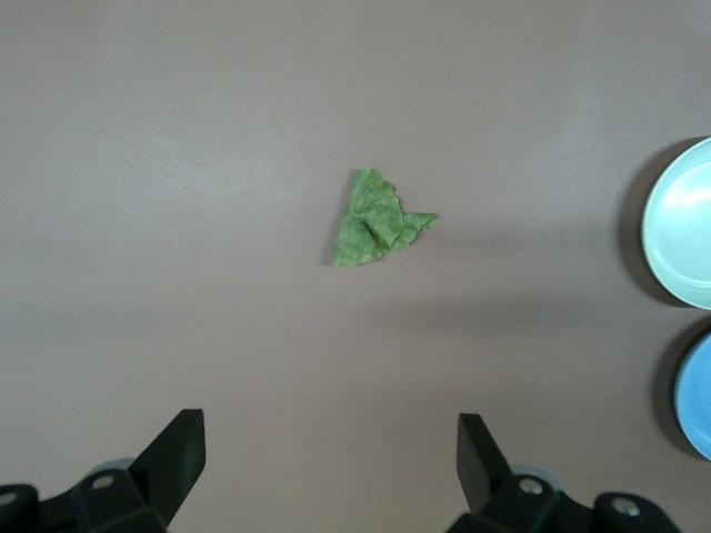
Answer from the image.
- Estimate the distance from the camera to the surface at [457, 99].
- The distance from the camera to the surface at [457, 99] is 48.0 cm.
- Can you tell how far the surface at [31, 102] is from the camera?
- The camera's distance to the surface at [31, 102] comes out to 47.7 cm.
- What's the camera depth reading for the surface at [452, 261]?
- The camera's distance to the surface at [452, 261] comes out to 50.5 cm.
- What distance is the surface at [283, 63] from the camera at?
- Looking through the camera, the surface at [283, 63] is about 47.3 cm away.
